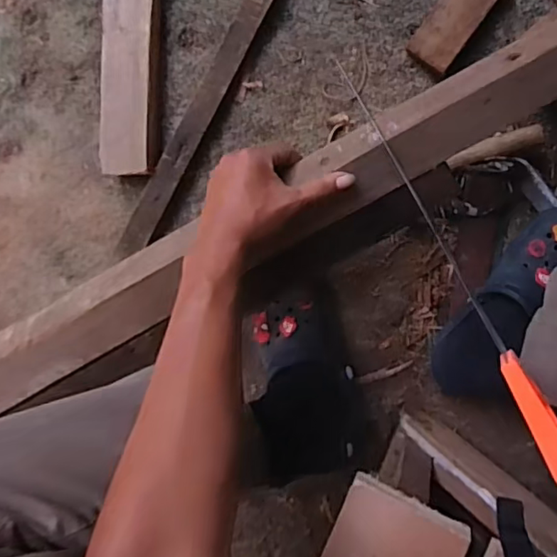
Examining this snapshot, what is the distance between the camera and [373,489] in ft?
1.77

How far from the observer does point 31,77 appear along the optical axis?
2.577 feet

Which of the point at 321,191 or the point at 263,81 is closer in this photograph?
the point at 321,191

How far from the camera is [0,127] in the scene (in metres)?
0.81

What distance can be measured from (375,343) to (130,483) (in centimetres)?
40.3

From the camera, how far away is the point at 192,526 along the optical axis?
38.5cm

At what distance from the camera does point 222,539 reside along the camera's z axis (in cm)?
39.8

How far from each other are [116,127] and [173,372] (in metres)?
0.39

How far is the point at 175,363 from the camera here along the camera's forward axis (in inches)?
17.79

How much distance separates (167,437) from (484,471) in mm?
406

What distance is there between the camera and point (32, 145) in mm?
798

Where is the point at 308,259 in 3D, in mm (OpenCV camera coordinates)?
(40, -28, 677)

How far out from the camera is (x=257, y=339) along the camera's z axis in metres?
0.73

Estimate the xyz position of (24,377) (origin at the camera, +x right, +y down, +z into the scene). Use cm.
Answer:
(-22.8, 8.0, 64.5)

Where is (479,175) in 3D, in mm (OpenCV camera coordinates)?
(245, -125, 642)

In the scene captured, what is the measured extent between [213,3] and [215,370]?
1.648 ft

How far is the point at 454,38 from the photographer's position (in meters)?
0.62

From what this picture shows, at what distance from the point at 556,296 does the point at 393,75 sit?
13.58 inches

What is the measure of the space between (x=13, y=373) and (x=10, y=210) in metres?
0.27
